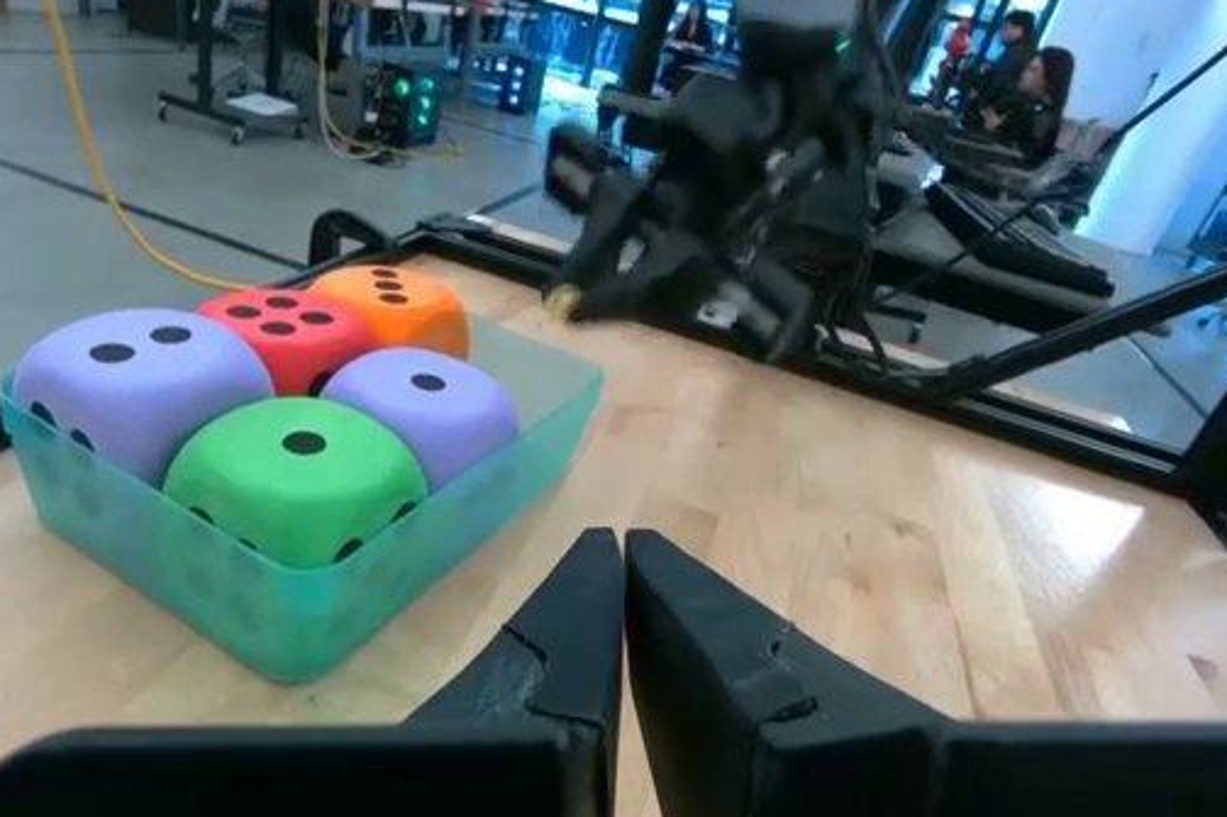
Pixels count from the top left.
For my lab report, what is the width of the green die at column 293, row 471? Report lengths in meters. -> It's about 0.078 meters across.
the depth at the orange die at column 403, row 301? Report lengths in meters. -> Depth: 0.450 meters.
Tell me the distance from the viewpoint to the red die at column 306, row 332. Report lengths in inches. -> The red die at column 306, row 332 sits about 15.4 inches away.
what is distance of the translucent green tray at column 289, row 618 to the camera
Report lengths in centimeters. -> Around 29.0 centimeters.
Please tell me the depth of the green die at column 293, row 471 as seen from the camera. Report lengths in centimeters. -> Somewhere near 29.6 centimeters.
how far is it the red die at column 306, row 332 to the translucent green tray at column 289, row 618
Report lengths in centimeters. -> Roughly 15.6 centimeters.
